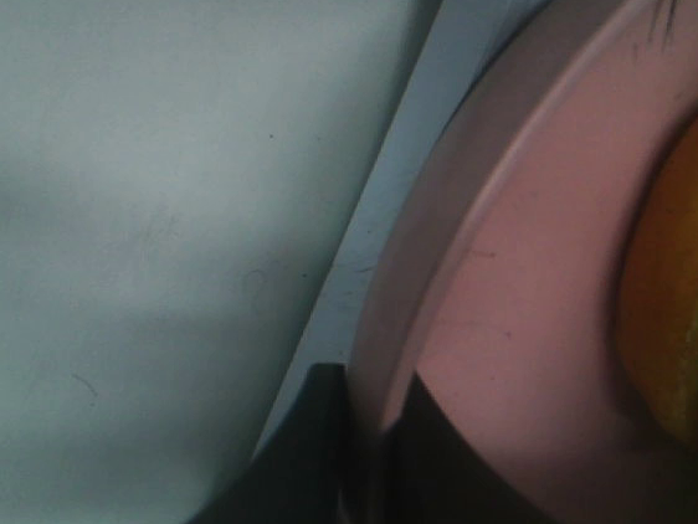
As seen in the photo, which lies farther from the camera: the surface at (291, 325) or the surface at (636, 512)?
Looking at the surface at (291, 325) and the surface at (636, 512), the one further back is the surface at (291, 325).
Where along the depth axis is the surface at (129, 497), counting from the camera in inches? No need to be exact.
In this image, the depth of the surface at (129, 497) is roughly 8 inches.
Is distance camera to the surface at (297, 242) smaller than 20 inches?
Yes
Check whether the distance from the camera to the surface at (677, 419) is below 11 inches.
Yes
From where the camera stands, is the surface at (206, 232) or the surface at (641, 119) closer?
Between the surface at (206, 232) and the surface at (641, 119), the one closer to the camera is the surface at (641, 119).
